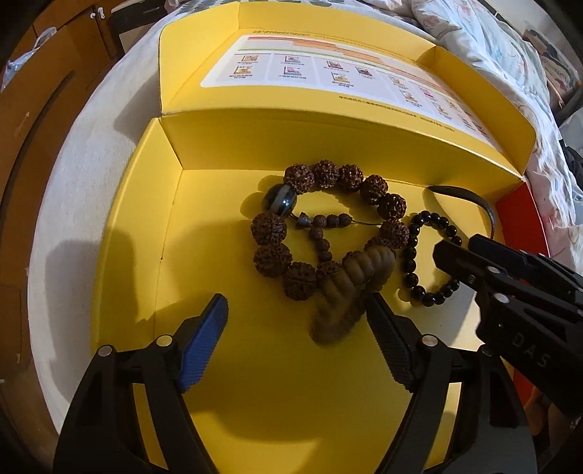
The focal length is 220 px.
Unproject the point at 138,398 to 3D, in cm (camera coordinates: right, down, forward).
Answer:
(-8.7, 9.0, 8.0)

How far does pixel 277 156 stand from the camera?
14.5cm

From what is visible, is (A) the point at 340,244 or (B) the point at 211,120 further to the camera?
(A) the point at 340,244

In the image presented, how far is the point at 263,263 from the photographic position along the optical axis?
11.8 centimetres

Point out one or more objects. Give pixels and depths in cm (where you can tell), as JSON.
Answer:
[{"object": "tan wooden bead bracelet", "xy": [350, 292]}, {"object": "yellow box", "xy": [124, 255], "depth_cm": 8.8}, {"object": "black bead bracelet", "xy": [412, 255]}]

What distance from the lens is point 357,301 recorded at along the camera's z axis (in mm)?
113

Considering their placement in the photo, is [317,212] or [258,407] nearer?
[258,407]

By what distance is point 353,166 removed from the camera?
14.2 centimetres

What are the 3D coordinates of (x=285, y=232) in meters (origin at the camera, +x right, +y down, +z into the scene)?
(-0.004, -0.003, 0.125)

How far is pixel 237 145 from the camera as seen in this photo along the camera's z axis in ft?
0.44

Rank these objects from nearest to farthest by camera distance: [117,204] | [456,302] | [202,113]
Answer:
[117,204] → [202,113] → [456,302]

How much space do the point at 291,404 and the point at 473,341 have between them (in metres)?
0.15

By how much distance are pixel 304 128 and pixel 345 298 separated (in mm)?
99

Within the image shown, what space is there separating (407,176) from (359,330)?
0.398 ft

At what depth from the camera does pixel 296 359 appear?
11.3cm

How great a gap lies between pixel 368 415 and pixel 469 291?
0.12 metres

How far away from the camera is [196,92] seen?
4.45 inches

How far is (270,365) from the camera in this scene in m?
0.11
